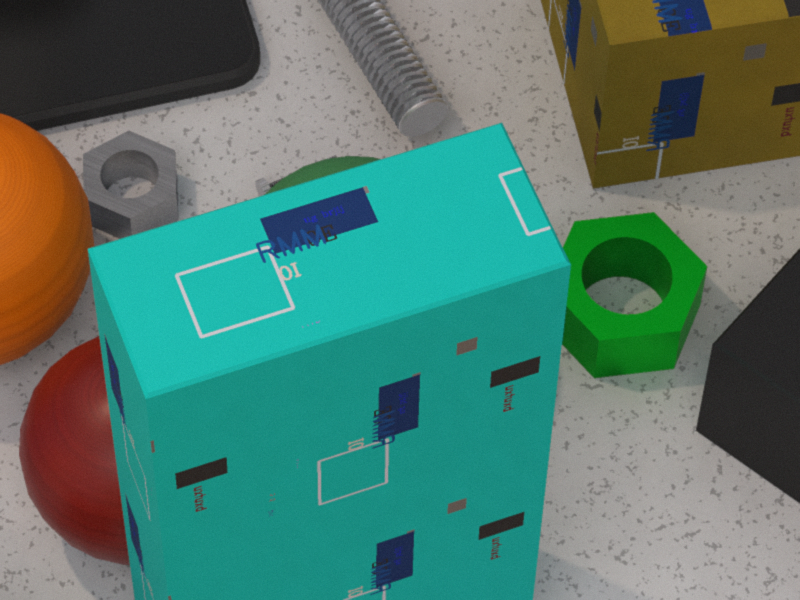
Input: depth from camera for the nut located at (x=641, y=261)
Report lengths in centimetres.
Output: 85.0 centimeters
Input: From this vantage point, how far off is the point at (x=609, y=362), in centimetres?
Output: 83.5 centimeters
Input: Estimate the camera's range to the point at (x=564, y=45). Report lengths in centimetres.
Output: 88.1 centimeters
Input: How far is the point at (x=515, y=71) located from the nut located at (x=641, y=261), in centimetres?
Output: 7.9 centimeters
